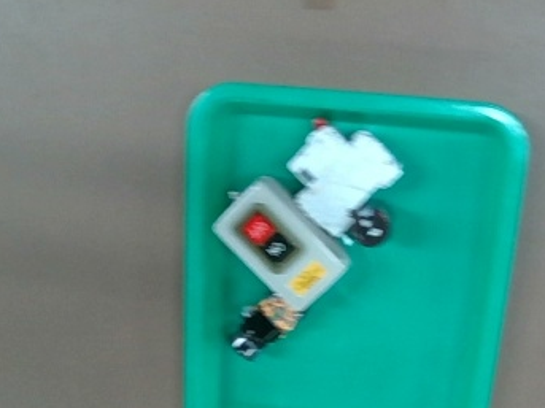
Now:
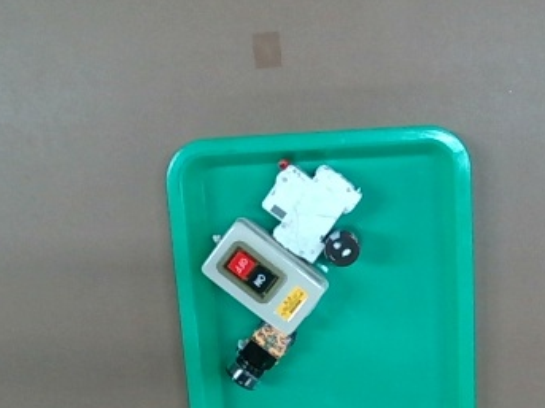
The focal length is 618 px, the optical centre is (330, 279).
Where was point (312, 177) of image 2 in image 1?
[349, 141]
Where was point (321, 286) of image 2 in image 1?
[343, 264]
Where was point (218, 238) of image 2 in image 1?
[235, 196]
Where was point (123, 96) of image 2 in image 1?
[150, 19]
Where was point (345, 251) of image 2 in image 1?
[374, 231]
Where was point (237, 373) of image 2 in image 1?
[239, 341]
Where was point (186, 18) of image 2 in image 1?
out of view
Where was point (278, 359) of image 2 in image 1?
[286, 333]
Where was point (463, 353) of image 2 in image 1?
[484, 356]
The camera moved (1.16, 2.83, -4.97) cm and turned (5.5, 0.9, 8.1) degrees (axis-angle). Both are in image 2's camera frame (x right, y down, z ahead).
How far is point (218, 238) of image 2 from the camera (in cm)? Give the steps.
Match in image 1: (235, 196)
Lens distortion: small
With the camera's turn undone = (235, 196) rotated by (-5.5, -0.9, -8.1) degrees = (219, 270)
Parallax in y = 270 - 238 = 32 px
Pixels from centre = 270 - 279 = -9 px
Depth = (focal length * move down - pixels from centre * move ahead) / parallax = (618 * 2.83 - (-9) * (-4.97)) / 32 = (1748.94 - 44.73) / 32 = 1704.21 / 32 = 53.3 cm
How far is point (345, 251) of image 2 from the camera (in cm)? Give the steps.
Match in image 1: (374, 231)
Lens distortion: small
With the camera's turn undone = (374, 231) rotated by (-5.5, -0.9, -8.1) degrees = (361, 285)
Parallax in y = 285 - 251 = 34 px
Pixels from centre = 285 - 279 = 6 px
Depth = (focal length * move down - pixels from centre * move ahead) / parallax = (618 * 2.83 - 6 * (-4.97)) / 34 = (1748.94 - (-29.82)) / 34 = 1778.76 / 34 = 52.3 cm
